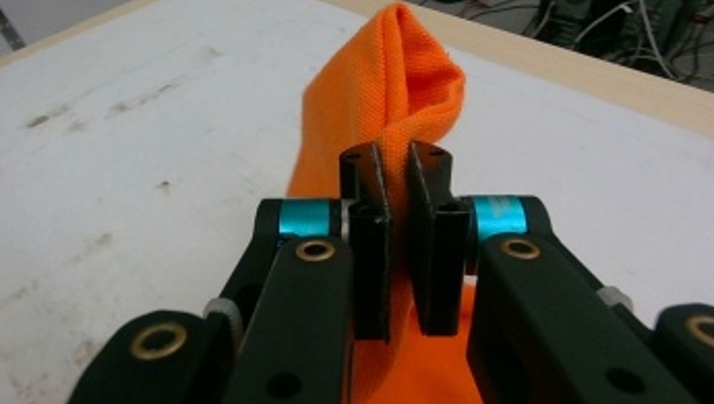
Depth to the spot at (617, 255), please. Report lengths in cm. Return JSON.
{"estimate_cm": 22.3}
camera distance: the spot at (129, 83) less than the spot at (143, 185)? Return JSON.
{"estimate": false}
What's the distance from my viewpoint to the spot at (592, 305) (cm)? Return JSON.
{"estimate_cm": 6.2}
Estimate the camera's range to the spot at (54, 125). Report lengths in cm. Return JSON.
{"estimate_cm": 36.8}
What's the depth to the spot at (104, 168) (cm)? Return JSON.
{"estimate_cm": 32.1}
